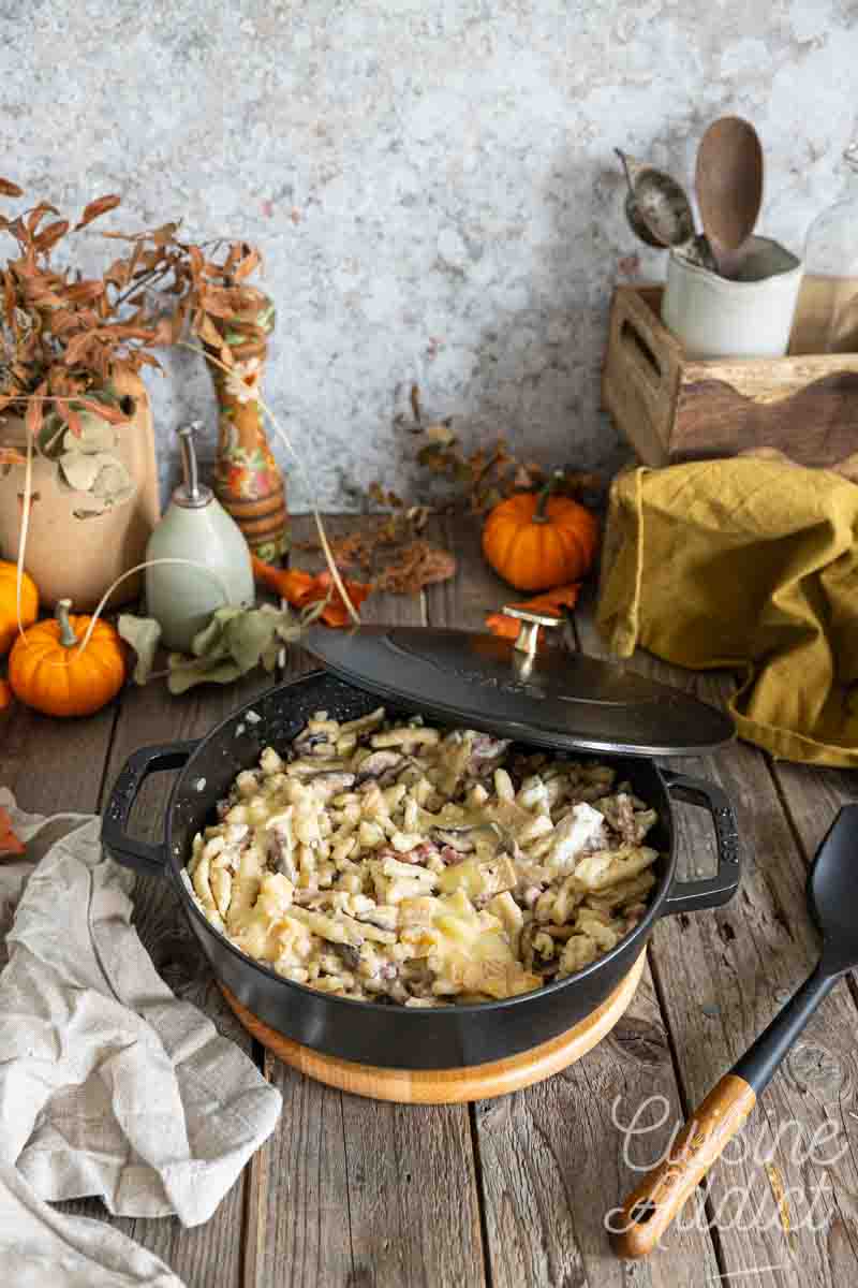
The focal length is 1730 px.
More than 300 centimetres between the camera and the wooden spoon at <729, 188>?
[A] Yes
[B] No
B
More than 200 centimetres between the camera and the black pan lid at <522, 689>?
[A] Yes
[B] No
B
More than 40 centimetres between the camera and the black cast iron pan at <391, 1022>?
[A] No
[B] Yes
B
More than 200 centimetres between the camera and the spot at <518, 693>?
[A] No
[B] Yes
A
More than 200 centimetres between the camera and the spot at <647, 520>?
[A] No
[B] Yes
A
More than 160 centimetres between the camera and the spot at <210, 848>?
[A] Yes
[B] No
B
